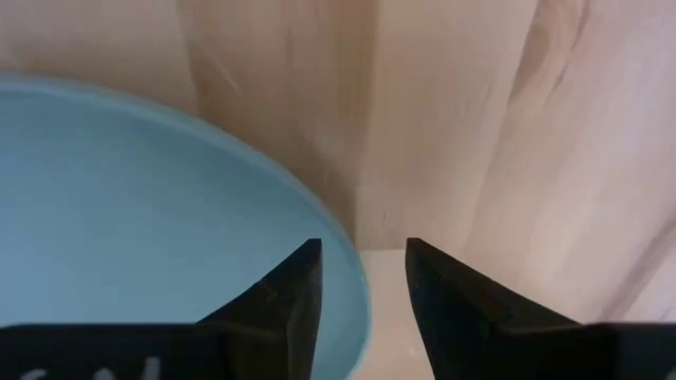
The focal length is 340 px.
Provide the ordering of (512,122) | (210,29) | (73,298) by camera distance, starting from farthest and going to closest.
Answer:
(73,298) → (512,122) → (210,29)

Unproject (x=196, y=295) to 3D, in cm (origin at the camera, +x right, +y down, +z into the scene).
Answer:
(-5.2, 3.9, 12.7)

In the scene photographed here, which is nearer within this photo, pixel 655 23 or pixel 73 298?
pixel 655 23

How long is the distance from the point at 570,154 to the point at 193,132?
113mm

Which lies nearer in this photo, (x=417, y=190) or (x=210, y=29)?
(x=210, y=29)

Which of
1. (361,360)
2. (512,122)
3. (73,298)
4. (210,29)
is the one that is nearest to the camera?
(210,29)

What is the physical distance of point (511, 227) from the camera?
0.401 feet

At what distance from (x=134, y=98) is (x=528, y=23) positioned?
10.0cm

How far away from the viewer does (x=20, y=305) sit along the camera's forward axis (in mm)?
121

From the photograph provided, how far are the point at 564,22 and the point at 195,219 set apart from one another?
11.6 centimetres

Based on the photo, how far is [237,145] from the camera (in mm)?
92

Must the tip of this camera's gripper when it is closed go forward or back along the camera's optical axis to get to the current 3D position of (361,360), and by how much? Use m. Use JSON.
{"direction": "forward", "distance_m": 0.037}

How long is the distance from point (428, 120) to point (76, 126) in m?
0.093

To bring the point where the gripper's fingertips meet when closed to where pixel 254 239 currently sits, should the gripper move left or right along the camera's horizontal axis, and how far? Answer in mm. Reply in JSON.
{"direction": "left", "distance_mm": 38}

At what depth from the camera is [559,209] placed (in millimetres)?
120

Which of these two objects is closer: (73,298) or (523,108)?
(523,108)

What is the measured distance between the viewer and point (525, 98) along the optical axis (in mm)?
95

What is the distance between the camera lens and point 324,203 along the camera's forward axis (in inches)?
4.28

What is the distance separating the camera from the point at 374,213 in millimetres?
113

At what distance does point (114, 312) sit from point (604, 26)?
18.2cm

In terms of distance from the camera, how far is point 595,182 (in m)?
0.114

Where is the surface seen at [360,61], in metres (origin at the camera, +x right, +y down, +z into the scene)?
(0.006, -0.033, 0.086)

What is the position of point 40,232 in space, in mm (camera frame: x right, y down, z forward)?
(-91, 12, 103)

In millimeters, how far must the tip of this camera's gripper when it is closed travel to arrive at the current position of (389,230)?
13

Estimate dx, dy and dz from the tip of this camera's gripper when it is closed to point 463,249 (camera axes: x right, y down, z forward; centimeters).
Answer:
(3.7, 0.3, 1.7)

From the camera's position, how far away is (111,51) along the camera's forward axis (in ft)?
0.260
